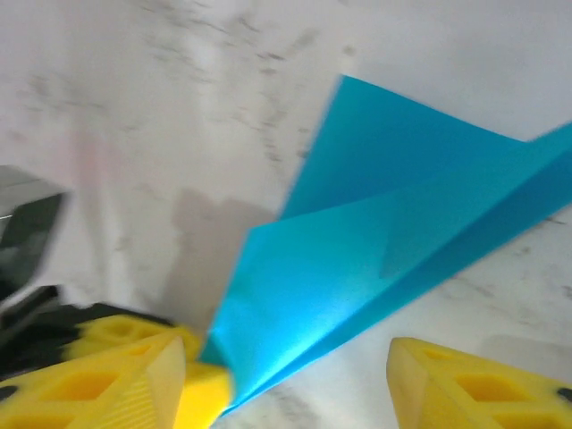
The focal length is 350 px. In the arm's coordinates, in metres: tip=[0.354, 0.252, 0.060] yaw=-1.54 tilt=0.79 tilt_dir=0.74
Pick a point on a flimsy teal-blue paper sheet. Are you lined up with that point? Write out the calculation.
Flimsy teal-blue paper sheet: pixel (391, 161)
Where the gripper would land if lowered vertically: (347, 331)
Gap right in the image ≈ 0.017 m
Gap up in the image ≈ 0.061 m
Image right, in the arm's axes = (cos(yaw), sin(yaw)) = (cos(-1.54), sin(-1.54)) = (0.031, -1.000)
Image up, in the arm's axes = (-sin(yaw), cos(yaw)) = (1.000, 0.031)
Move = gap right * image right + gap up * image up = 0.017 * (0.031, -1.000) + 0.061 * (1.000, 0.031) = (0.062, -0.015) m
New position = tip + move = (0.354, 0.252) + (0.062, -0.015) = (0.416, 0.237) m
Length of the move = sqrt(0.062^2 + (-0.015)^2) = 0.064 m
Lined up (within 0.02 m)? 0.064 >= 0.02, so no
